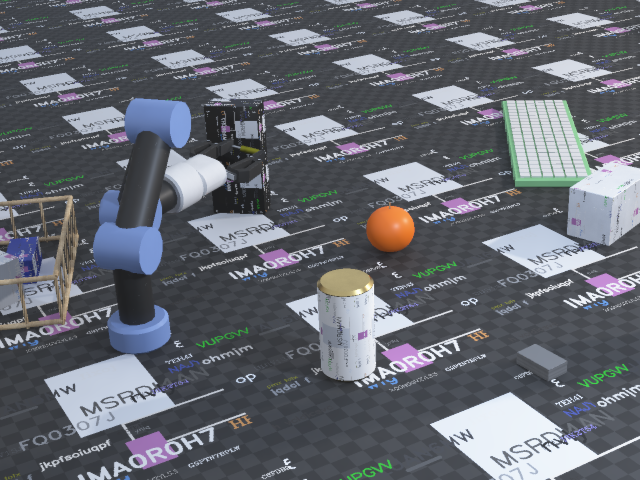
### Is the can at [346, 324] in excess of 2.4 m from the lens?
No.

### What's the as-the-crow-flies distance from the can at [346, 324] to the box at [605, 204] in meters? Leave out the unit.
0.52

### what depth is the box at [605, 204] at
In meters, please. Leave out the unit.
1.50

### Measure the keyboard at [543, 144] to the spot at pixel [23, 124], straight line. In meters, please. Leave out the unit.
1.07

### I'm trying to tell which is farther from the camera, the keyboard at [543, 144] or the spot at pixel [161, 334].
keyboard at [543, 144]

